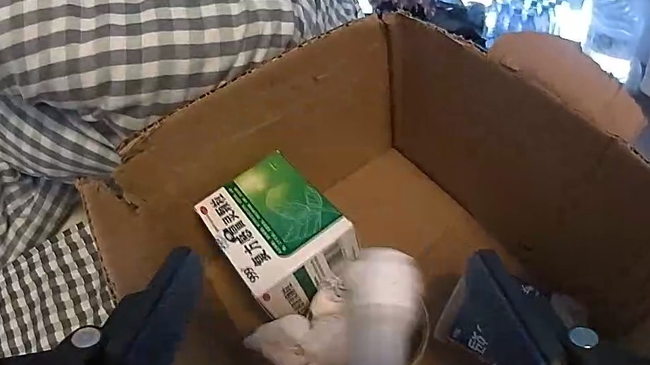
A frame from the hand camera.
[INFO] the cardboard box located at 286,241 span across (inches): 3
